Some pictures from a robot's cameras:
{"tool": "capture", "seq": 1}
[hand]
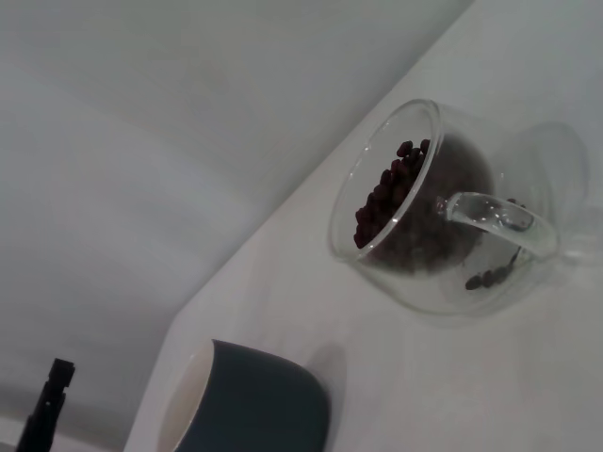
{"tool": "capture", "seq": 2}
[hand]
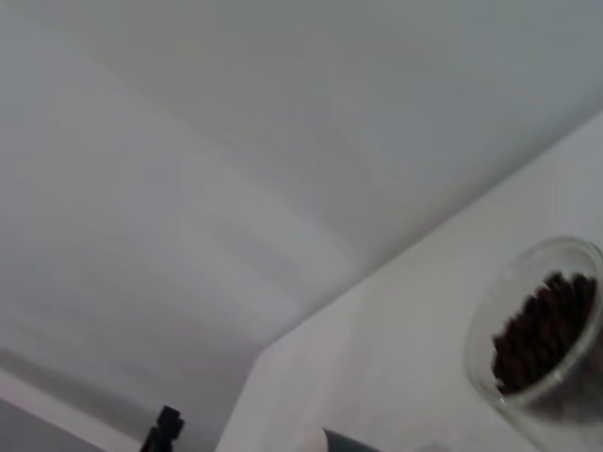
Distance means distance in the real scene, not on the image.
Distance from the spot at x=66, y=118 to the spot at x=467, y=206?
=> Around 46.7 centimetres.
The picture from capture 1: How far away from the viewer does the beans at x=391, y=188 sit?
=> Around 29.8 centimetres.
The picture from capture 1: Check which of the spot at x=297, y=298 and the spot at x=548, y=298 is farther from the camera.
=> The spot at x=297, y=298.
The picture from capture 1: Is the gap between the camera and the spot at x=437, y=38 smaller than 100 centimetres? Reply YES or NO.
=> YES.
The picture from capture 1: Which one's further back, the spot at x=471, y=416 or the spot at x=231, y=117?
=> The spot at x=231, y=117.
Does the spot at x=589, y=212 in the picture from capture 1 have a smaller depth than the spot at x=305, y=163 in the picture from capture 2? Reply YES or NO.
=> YES.
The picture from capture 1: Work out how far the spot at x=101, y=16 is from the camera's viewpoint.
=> Around 54.0 centimetres.
